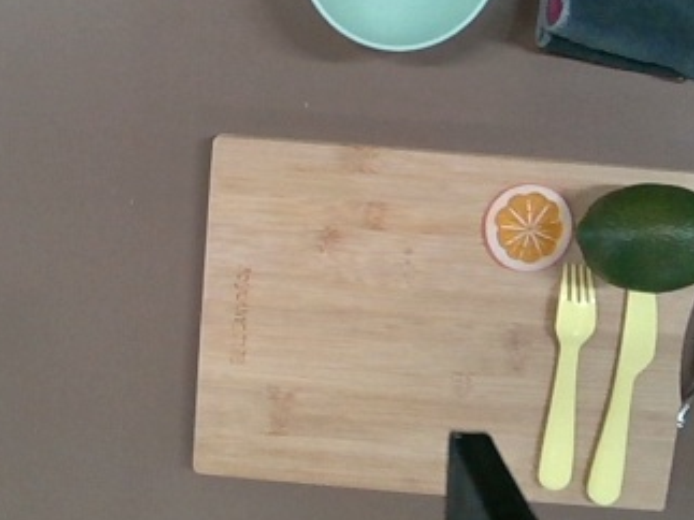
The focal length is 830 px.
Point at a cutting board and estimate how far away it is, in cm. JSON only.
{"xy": [368, 329], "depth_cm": 56.4}
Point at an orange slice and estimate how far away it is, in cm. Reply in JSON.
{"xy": [529, 222], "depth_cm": 54.5}
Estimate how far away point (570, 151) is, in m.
0.554
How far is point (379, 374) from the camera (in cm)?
56.8
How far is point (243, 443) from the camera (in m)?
0.579
